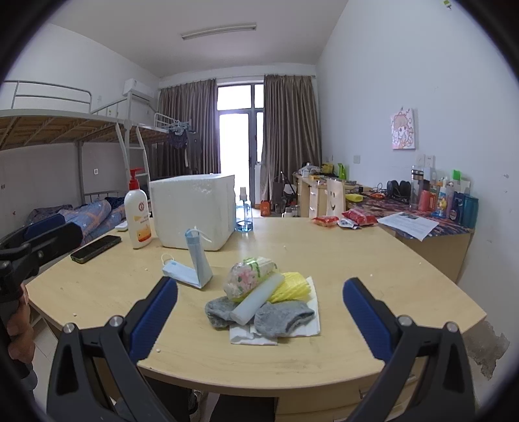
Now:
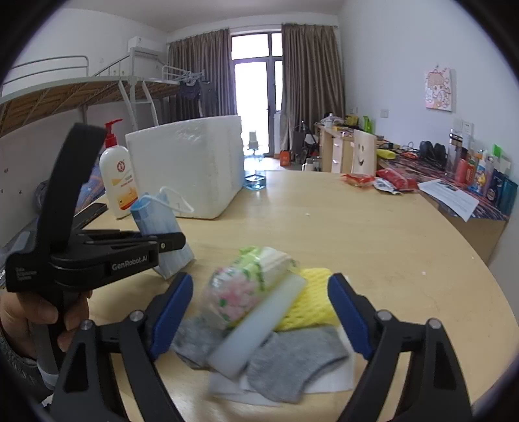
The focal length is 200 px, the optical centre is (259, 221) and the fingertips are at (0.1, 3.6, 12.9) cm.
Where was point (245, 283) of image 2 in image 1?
[250, 271]
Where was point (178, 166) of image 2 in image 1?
[193, 211]
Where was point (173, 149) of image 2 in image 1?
[190, 198]
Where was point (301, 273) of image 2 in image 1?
[281, 274]
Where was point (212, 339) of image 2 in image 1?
[230, 307]
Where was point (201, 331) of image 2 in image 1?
[223, 306]
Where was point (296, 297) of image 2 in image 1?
[279, 285]
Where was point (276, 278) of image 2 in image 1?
[266, 273]
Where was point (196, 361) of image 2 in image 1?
[223, 317]
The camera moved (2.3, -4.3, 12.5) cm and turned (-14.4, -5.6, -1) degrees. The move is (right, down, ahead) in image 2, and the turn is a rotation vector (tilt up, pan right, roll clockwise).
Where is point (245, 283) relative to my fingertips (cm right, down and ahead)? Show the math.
In image 1: (250, 271)
Lens distortion: small
With the camera's turn undone = (250, 271) rotated by (14.4, 5.6, 1) degrees = (269, 220)
Disparity in y = 220 - 283 = -63 px
Pixels from centre = 220 - 221 = -1 px
Depth = (focal length · move down - pixels from centre · move ahead) / disparity = (200 · (-4.3) - (-1) · 12.5) / (-63) = (-860 - (-12.5)) / (-63) = -847.5 / (-63) = 13.5 cm
Right of the camera ≈ -1.0 cm
Down from the camera ≈ 4.4 cm
Offset = (right, down, depth) - fingertips = (-1.0, 4.4, 13.5) - (0.1, 3.6, 12.9) = (-1.1, 0.8, 0.6) cm
Between the fingers? yes
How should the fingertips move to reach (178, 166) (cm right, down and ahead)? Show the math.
In image 1: (193, 211)
Lens distortion: too large to triangulate
Estimated depth ≈ 27.9 cm
Right of the camera ≈ -12.5 cm
Down from the camera ≈ -8.4 cm
Offset = (right, down, depth) - fingertips = (-12.5, -8.4, 27.9) - (0.1, 3.6, 12.9) = (-12.6, -12.0, 15.0) cm
Between the fingers? no
